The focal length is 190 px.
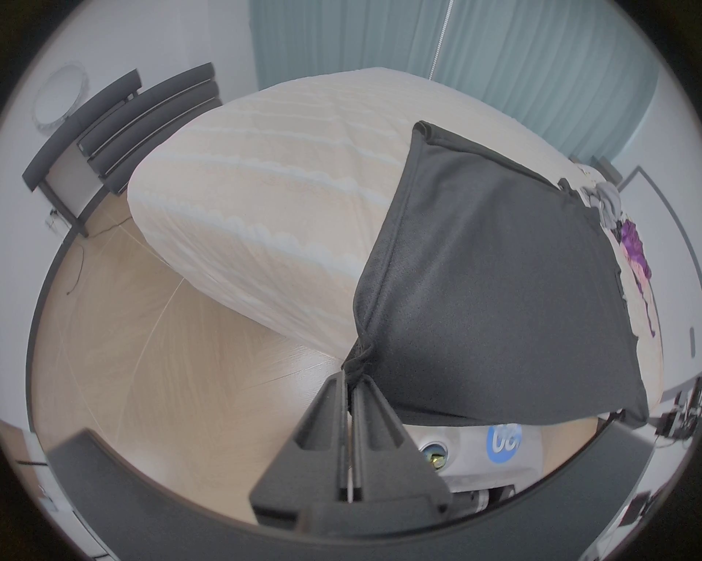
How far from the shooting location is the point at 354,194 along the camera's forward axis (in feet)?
0.543

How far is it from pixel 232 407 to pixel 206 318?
281 mm

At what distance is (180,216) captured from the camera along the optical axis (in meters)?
0.170

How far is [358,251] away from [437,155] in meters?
0.166

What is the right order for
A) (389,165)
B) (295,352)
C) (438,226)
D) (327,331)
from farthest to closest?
(295,352) > (327,331) > (389,165) > (438,226)

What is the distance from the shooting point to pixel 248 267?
18.4 centimetres

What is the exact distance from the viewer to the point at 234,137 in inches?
7.99

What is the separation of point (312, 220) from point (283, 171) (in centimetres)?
7.5

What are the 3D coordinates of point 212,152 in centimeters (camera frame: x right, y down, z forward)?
(-18.2, -17.0, 18.6)

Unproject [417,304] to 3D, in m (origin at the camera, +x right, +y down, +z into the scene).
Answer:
(0.047, 0.017, 0.127)

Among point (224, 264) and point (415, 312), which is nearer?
point (415, 312)

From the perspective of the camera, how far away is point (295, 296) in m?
0.188

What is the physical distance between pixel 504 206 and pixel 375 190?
14.4 cm

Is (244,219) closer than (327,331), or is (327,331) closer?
(244,219)

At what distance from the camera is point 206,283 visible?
1.009 feet

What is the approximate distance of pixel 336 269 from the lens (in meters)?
0.148

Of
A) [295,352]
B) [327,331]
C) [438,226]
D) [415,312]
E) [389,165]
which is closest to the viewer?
[415,312]

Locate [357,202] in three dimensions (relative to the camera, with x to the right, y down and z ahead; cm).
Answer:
(0.6, -7.0, 16.2)

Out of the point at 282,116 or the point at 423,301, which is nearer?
the point at 423,301

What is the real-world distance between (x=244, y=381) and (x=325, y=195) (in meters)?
0.533

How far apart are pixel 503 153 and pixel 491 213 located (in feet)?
0.989

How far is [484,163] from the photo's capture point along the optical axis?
0.614 feet

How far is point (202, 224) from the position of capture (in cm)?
16.6
